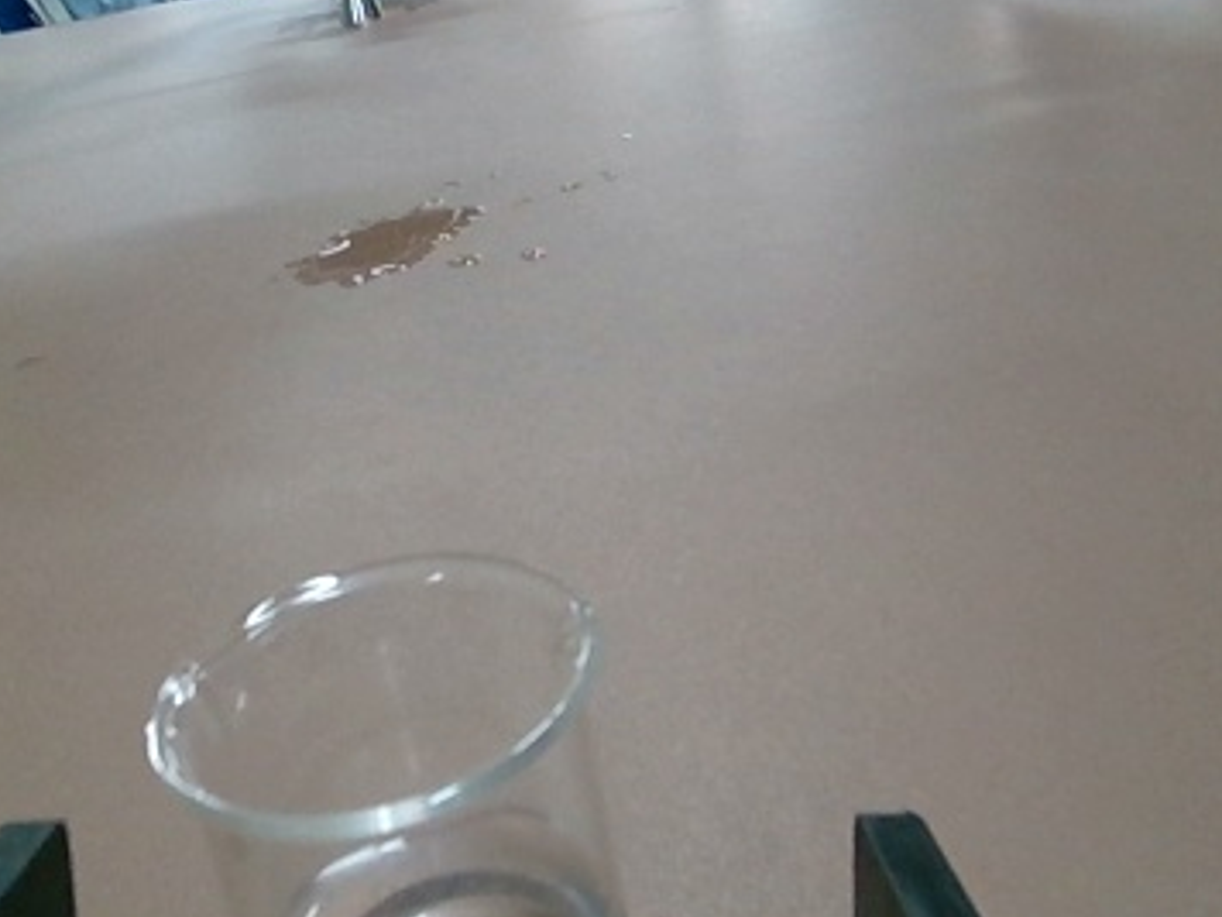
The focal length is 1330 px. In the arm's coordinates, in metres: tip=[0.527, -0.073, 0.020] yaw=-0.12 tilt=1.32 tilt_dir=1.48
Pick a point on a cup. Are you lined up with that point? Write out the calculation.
Cup: at (379, 746)
Where the gripper would land if it went straight down: (472, 841)
Error right in the image ≈ -0.013 m
Error up in the image ≈ 0.018 m
Image right, in the arm's axes = (cos(yaw), sin(yaw)) = (cos(-0.12), sin(-0.12)) = (0.993, -0.120)
Image up, in the arm's axes = (-sin(yaw), cos(yaw)) = (0.120, 0.993)
Move = error right · image right + error up · image up = -0.013 · (0.993, -0.120) + 0.018 · (0.120, 0.993) = (-0.011, 0.019) m
Goal = tip + move = (0.527, -0.073) + (-0.011, 0.019) = (0.516, -0.054) m
Distance to move = √((-0.011)² + 0.019²) = 0.022 m
Lined up (within 0.02 m)? 0.022 ≥ 0.02, so no
